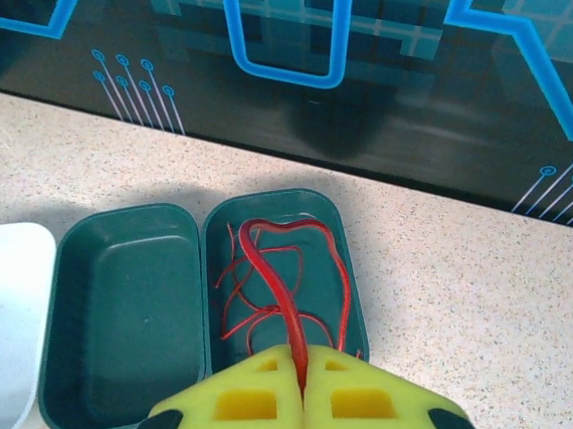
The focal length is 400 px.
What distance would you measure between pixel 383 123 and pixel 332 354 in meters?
0.43

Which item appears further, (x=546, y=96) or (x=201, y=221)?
(x=201, y=221)

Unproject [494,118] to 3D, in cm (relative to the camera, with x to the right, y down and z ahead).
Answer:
(22.6, -10.5, 42.1)

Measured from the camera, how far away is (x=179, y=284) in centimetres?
49.7

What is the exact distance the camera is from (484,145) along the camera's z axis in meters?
0.46

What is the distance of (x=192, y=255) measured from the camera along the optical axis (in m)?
0.51

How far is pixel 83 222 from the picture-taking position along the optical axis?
0.48 metres

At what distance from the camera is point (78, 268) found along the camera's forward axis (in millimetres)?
483

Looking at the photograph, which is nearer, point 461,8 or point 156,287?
point 461,8

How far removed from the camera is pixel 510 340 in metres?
0.45

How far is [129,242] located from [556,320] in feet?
1.78

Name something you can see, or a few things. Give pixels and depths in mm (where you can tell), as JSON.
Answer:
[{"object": "red cable", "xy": [276, 281]}, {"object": "blue back wall", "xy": [297, 96], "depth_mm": 488}]

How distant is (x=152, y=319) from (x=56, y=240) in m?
0.19

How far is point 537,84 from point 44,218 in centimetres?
62.6

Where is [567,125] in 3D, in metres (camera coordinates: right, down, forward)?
(0.293, -0.094, 0.400)

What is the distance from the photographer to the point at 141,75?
543 mm

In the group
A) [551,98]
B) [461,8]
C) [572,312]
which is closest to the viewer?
[461,8]

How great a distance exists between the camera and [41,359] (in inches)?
15.75
